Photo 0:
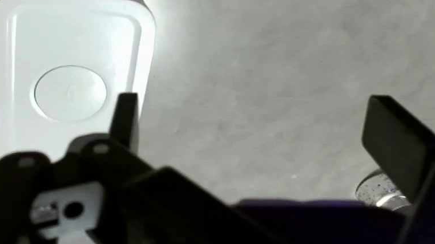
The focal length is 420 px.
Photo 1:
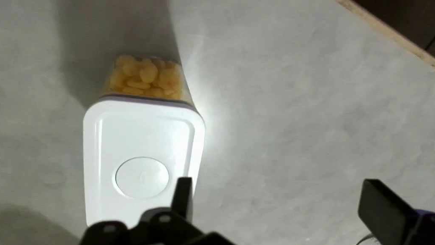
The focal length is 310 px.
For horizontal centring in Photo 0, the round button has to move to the right.
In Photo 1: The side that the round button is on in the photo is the left.
